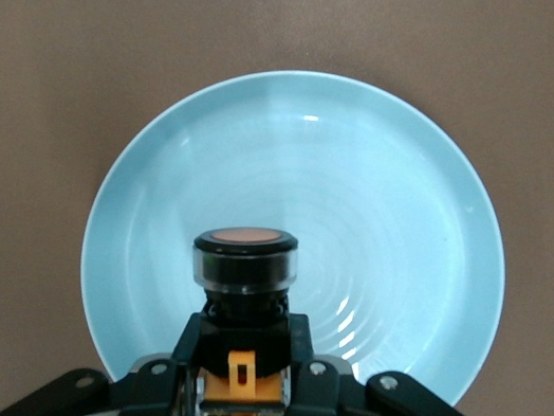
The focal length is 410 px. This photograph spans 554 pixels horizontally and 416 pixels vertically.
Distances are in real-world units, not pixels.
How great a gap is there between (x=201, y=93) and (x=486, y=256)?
5.61 inches

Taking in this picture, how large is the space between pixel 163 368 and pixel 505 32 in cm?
19.2

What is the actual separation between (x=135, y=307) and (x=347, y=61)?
0.152 m

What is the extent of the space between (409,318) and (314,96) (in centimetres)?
11.4

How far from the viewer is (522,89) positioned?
0.183 meters

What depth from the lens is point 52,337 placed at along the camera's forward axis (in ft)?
0.686

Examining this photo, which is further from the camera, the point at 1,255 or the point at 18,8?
the point at 1,255

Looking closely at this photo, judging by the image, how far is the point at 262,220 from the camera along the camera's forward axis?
0.630ft

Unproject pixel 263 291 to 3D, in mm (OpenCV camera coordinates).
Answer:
(-4, 26, 130)

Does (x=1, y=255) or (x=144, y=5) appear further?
(x=1, y=255)

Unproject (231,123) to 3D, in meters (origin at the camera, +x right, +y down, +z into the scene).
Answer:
(-0.021, -0.038, 0.182)

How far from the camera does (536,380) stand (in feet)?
0.685

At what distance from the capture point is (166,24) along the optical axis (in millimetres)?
180

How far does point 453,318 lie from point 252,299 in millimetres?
112

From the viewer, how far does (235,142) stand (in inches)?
7.28

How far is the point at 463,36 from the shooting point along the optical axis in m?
0.179

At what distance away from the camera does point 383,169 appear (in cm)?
18.6

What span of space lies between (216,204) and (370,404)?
11.1 cm

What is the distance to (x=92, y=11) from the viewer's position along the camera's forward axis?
180 mm

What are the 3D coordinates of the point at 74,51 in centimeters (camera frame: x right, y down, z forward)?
(-9.2, -7.1, 18.3)
